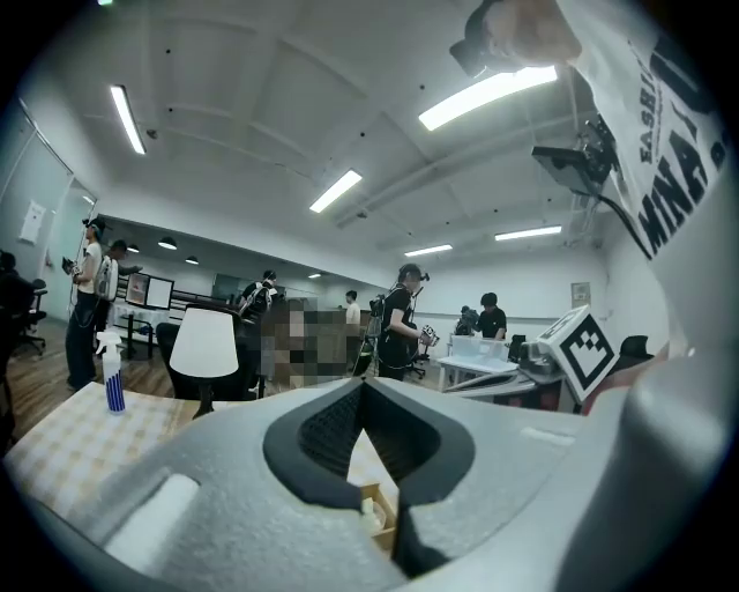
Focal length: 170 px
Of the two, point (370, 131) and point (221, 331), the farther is point (370, 131).
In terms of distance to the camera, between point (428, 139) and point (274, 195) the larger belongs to point (274, 195).
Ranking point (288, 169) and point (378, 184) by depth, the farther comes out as point (378, 184).
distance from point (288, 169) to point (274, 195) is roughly 1.6 m
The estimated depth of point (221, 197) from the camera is 2.6 m.
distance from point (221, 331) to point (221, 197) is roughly 3.8 m
